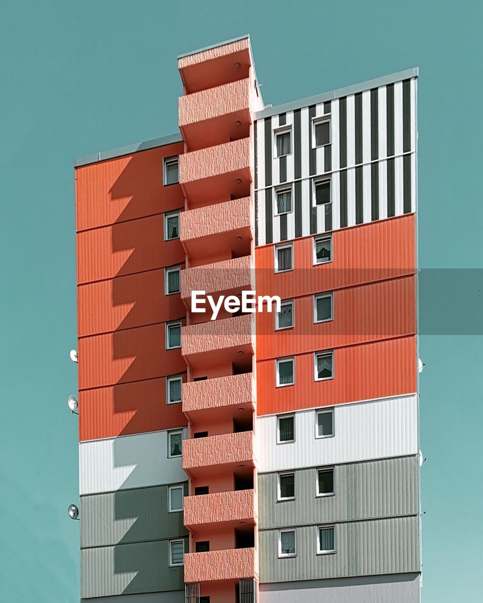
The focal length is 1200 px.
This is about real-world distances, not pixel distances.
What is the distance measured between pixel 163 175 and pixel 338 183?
934 cm

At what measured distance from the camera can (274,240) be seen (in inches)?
2174

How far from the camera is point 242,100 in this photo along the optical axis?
185ft

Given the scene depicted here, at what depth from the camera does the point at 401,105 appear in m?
53.9

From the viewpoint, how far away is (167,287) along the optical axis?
5728cm

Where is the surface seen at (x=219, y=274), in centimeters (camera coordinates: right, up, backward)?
(-101, 122, -5512)

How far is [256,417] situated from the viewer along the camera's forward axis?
176 ft

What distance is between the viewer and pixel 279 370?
53.9m

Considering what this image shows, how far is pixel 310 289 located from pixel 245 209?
15.9 ft

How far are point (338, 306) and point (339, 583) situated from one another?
12.0 metres

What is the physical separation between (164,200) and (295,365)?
11.1 metres

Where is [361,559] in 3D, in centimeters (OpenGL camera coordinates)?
(500, -1078, -5000)

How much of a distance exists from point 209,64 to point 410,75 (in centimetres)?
978

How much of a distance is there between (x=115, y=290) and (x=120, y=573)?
1347 cm

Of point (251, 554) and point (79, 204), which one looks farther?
point (79, 204)

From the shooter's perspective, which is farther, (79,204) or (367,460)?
(79,204)

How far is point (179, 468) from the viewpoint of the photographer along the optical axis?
54656 millimetres

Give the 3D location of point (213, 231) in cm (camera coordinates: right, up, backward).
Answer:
(-130, 323, -5538)

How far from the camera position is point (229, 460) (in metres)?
52.4

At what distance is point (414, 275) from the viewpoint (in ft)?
171
